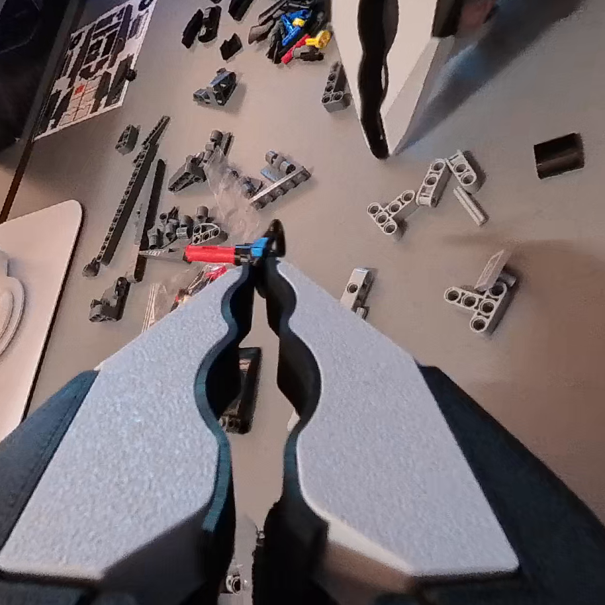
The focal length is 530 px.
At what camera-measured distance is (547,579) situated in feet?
0.21

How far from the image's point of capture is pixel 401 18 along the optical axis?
241mm

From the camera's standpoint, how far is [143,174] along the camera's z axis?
1.362ft

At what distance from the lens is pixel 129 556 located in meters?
0.06

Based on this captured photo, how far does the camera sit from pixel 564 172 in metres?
0.24

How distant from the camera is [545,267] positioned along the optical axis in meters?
0.23

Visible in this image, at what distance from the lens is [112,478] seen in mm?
72

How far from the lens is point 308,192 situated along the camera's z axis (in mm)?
317

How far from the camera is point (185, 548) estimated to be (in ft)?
0.22

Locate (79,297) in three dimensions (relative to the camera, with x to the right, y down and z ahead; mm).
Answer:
(-178, -3, 405)

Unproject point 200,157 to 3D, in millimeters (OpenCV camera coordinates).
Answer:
(-76, -104, 386)
